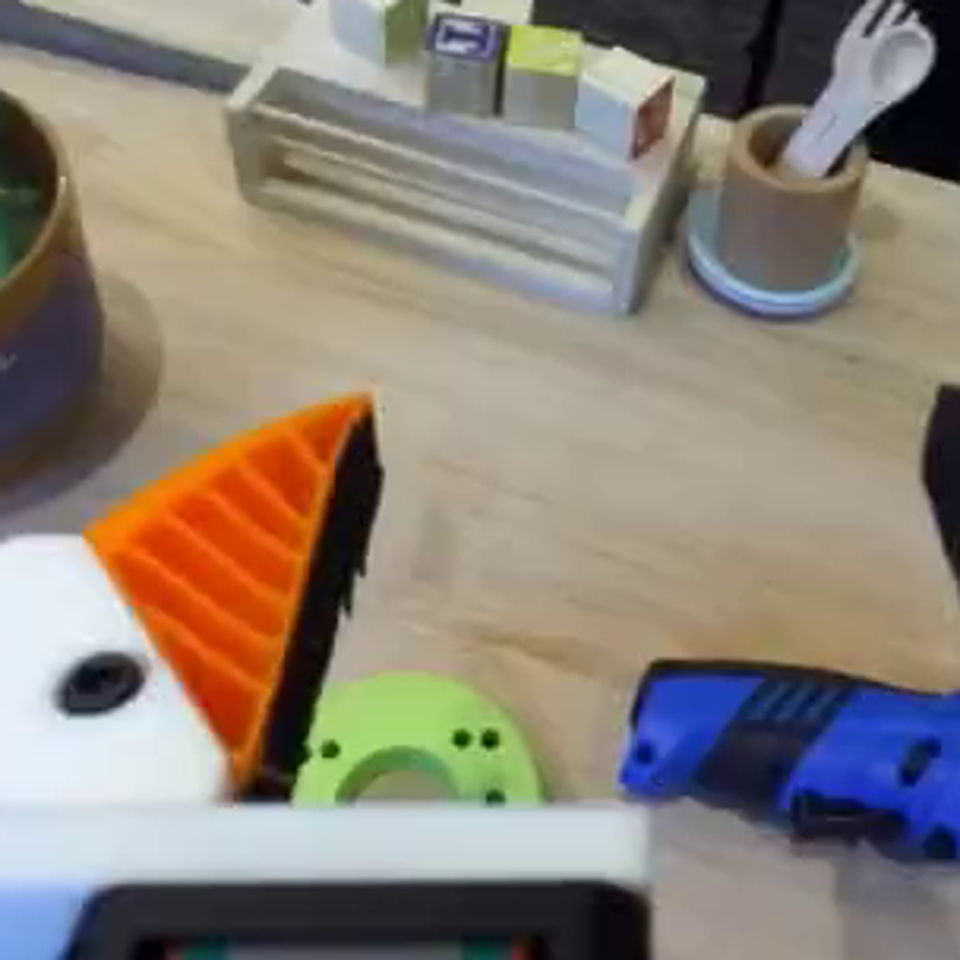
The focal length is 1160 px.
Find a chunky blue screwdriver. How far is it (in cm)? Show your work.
Position in the image: (819, 759)
Opposite edges: (811, 837), (836, 674)
Apparent span = √((836 − 811)² + (837 − 674)²) = 165 px
Actual span ≈ 4.9 cm
Depth = focal length × actual span / apparent span = 1160 × 4.9 / 165 = 34.4 cm
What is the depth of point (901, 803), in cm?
34.7
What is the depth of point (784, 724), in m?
0.35
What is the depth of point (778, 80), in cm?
207.5
